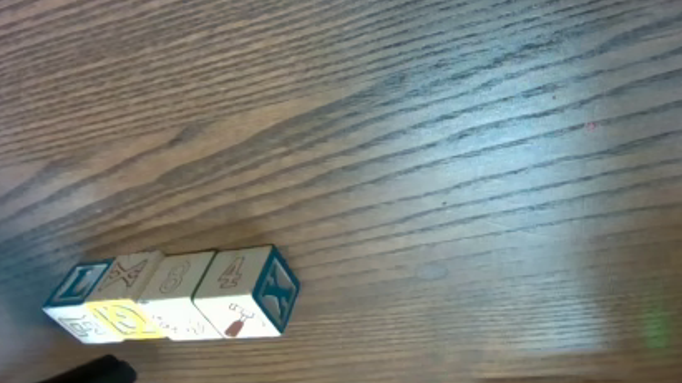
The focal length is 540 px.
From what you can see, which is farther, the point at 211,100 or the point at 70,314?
the point at 70,314

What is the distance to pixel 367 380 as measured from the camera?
0.309 metres

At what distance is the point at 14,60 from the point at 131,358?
22.0 cm

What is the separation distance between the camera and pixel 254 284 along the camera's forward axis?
229mm

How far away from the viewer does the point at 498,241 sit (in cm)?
21.0

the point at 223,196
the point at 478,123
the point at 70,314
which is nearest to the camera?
the point at 478,123

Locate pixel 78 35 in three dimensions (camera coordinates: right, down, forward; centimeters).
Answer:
(-8.9, -5.3, 19.5)

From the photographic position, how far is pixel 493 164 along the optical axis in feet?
0.612

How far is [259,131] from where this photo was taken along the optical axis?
0.204 meters

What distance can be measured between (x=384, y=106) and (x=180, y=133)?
3.25 inches

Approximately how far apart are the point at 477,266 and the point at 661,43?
0.111m

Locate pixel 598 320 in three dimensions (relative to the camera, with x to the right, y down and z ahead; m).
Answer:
(0.114, 0.057, 0.226)

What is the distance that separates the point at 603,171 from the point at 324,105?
9.8cm

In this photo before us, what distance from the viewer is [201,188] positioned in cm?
23.2

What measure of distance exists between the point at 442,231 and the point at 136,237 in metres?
0.149

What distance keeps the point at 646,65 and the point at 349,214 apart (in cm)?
12.0

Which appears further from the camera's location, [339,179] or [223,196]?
[223,196]

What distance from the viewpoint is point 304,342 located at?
29.7cm

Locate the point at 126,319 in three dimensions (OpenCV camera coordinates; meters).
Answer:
(-0.100, 0.061, 0.261)

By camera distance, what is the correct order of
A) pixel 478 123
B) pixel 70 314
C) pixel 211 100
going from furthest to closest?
pixel 70 314, pixel 211 100, pixel 478 123

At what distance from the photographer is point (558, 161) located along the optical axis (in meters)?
0.178

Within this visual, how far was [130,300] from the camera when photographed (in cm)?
25.1

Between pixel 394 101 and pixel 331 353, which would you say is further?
pixel 331 353
